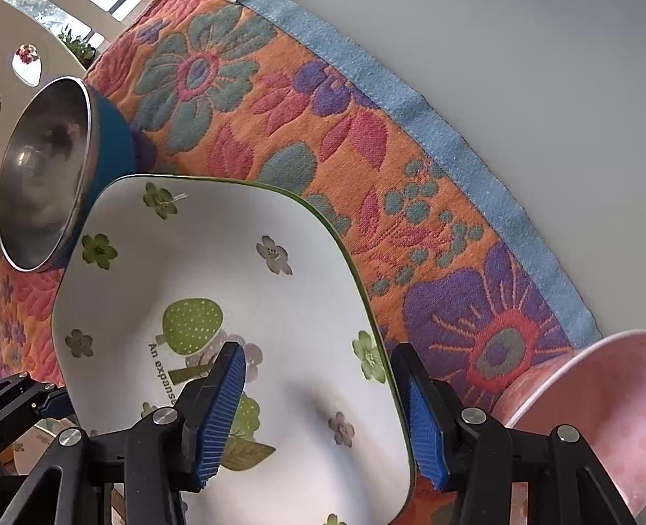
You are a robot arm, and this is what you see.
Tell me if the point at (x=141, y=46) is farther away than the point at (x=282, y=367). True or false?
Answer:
True
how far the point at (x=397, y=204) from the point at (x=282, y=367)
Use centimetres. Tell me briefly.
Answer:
Somewhere around 9.6 cm.
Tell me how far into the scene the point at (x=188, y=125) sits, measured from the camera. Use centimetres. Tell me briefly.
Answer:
It's about 18.9 cm away.
